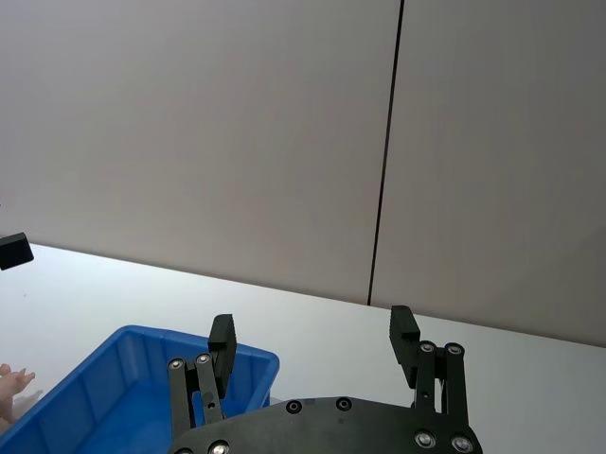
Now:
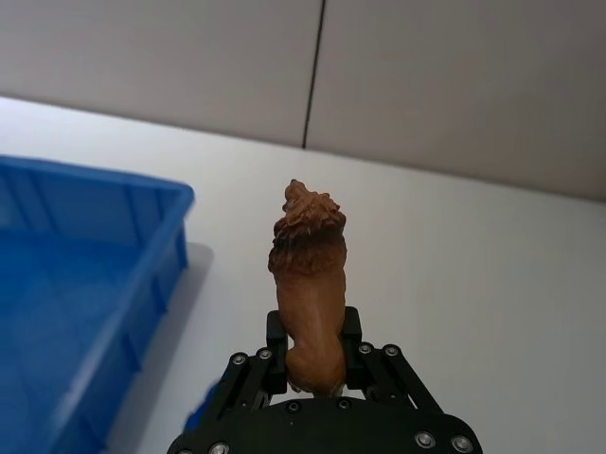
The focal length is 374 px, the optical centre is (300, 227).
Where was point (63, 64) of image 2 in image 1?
[183, 239]
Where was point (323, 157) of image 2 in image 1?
[388, 313]
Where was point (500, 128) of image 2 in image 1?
[554, 287]
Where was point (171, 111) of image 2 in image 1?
[260, 272]
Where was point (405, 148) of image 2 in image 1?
[464, 304]
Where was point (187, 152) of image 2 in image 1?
[271, 309]
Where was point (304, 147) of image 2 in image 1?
[369, 304]
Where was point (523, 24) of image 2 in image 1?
[554, 205]
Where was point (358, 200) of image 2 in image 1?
hidden
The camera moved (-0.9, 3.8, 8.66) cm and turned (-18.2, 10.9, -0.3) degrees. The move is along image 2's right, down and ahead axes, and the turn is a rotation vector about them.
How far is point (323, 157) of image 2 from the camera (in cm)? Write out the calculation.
Match in image 1: (388, 313)
Lens distortion: small
Corrected for the turn = (388, 313) rotated by (18.2, -10.9, 0.3) degrees = (314, 192)
Shift in y = 192 - 157 = 35 px
Pixels from centre = 192 - 227 = -35 px
Depth = (focal length * move down - pixels from centre * move ahead) / shift = (374 * 3.8 - (-35) * 8.66) / 35 = (1421.2 - (-303.1)) / 35 = 1724.3 / 35 = 49.3 cm
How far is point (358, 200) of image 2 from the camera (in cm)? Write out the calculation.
Match in image 1: hidden, so can't triangulate
Depth by eye ≈ 43.2 cm
